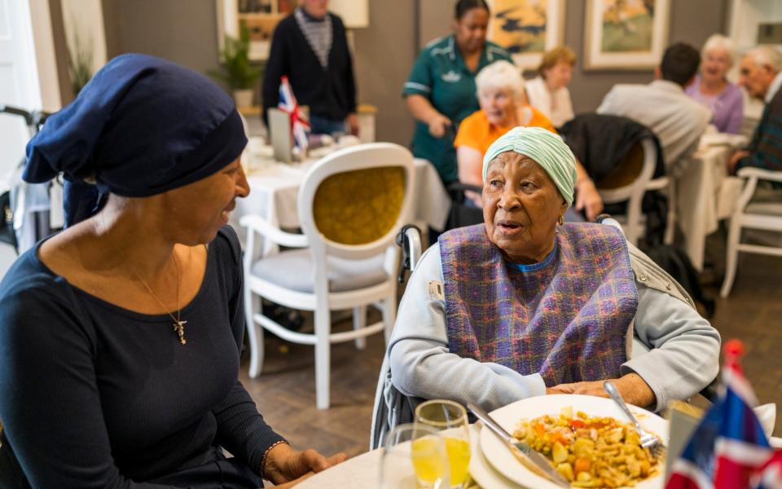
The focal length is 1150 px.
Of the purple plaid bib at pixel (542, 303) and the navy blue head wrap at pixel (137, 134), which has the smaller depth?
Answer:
the navy blue head wrap
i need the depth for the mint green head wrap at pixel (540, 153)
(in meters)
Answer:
2.033m
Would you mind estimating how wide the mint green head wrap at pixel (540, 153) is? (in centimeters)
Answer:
14.7cm
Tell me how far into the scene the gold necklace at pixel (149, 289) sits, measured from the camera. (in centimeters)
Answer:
177.4cm
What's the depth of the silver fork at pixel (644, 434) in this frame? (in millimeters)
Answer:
1656mm
